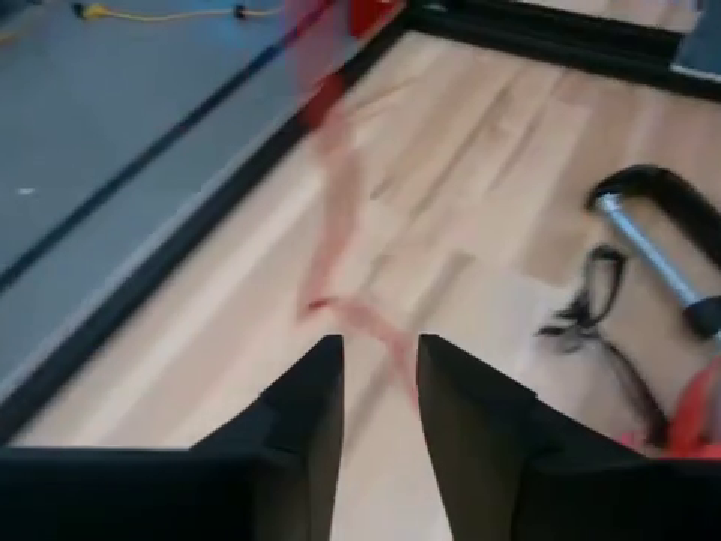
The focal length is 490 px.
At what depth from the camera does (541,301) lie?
36.4 centimetres

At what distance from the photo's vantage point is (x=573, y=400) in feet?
1.05

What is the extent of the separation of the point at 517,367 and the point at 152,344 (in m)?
0.26

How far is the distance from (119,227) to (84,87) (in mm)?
907

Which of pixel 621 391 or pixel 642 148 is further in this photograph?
pixel 642 148

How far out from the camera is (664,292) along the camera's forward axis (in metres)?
0.36

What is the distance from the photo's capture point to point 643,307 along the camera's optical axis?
0.36 meters

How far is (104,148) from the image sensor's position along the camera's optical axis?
1744 millimetres

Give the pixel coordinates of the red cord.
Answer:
(329, 179)

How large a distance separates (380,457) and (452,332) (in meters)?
0.10

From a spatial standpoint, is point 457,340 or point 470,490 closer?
point 470,490

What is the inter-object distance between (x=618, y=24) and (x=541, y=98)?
0.442 feet

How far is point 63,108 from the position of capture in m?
1.91

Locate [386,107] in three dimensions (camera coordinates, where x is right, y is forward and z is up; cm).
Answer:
(2.6, 50.5, 16.8)

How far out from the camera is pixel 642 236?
378 millimetres

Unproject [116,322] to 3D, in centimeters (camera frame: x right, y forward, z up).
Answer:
(-18.6, 35.6, -3.9)

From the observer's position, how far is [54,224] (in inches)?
59.42

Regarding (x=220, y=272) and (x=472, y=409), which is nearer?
(x=472, y=409)
